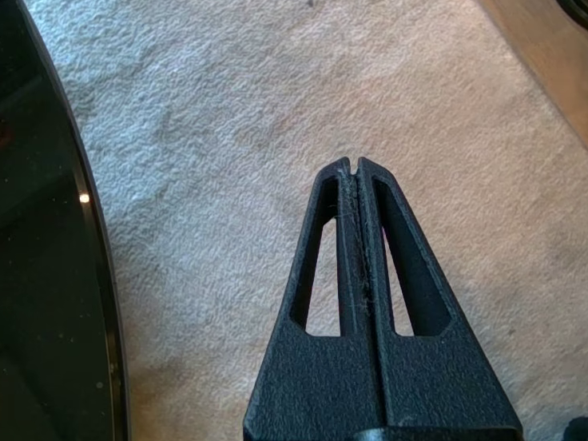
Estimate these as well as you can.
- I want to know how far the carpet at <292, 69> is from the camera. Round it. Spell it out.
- Sixty-eight centimetres
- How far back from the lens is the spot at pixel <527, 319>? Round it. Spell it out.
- Sixty-six centimetres
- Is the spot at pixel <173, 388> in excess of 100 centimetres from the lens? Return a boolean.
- False
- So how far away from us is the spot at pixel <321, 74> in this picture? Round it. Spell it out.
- Sixty-eight centimetres
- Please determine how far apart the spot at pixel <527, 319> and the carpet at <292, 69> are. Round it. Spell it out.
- Forty-four centimetres
